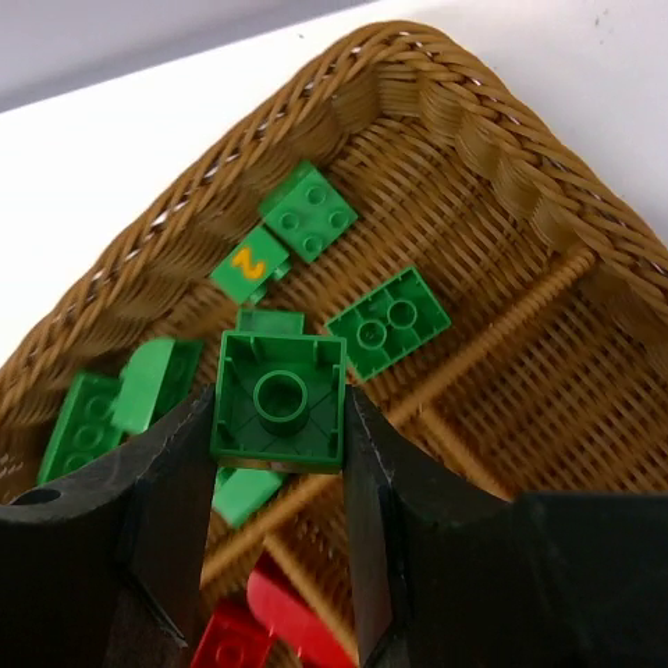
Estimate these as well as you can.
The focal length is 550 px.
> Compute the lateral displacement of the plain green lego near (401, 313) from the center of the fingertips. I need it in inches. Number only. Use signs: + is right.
2.0
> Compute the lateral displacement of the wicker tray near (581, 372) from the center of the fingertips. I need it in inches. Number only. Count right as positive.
5.3
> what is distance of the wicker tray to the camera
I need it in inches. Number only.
9.8
